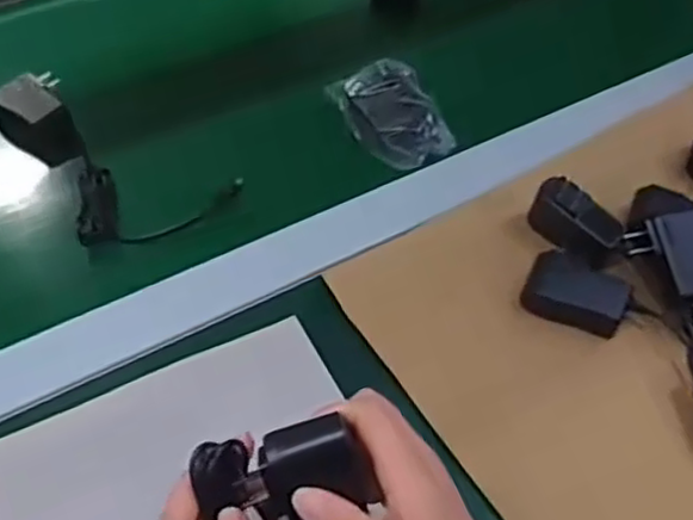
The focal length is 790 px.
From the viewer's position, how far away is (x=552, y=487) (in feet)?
1.670

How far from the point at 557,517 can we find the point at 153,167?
20.96 inches

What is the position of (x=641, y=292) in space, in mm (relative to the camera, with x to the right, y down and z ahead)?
(215, 24, 576)

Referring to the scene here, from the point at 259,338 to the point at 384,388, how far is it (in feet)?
0.322

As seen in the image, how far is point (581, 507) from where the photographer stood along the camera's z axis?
1.647 ft

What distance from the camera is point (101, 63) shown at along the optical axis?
0.814 meters

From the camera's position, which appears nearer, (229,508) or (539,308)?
(229,508)

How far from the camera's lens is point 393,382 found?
0.555 meters

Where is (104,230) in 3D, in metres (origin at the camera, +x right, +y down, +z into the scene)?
(-0.192, -0.023, 0.636)

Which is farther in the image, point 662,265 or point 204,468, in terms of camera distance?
point 662,265

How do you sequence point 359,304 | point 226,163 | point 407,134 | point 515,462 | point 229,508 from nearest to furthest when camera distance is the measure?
point 229,508
point 515,462
point 359,304
point 407,134
point 226,163

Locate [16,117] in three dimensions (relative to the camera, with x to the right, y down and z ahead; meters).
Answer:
(-0.280, -0.121, 0.680)

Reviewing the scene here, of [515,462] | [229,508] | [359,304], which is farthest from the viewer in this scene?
[359,304]

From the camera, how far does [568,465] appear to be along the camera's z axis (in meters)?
0.513

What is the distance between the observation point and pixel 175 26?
80.6cm

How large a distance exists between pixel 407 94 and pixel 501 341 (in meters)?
0.252

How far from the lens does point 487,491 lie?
20.19 inches

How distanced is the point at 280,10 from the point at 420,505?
0.627 m

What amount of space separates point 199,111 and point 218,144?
40 millimetres

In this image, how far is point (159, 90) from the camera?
819 millimetres

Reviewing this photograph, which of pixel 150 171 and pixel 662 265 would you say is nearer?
pixel 662 265

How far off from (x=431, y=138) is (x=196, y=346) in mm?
268

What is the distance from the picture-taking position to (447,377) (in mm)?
552
